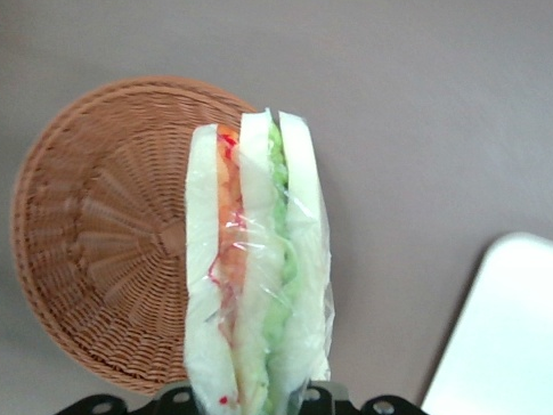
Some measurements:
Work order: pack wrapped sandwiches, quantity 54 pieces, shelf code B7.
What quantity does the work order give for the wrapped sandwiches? 54 pieces
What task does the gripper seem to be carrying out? Moving a sandwich into or out of a basket
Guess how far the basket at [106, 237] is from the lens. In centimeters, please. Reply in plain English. Approximately 46.2 centimetres.
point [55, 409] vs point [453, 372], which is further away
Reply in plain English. I think point [55, 409].
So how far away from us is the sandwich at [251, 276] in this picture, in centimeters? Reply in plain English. 12.8 centimetres from the camera.
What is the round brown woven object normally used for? It is normally used for holding or serving items such as food.
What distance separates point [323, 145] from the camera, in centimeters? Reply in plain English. It's about 42.1 centimetres away.
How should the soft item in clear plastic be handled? Hold it gently so the bread and filling don't get squashed.
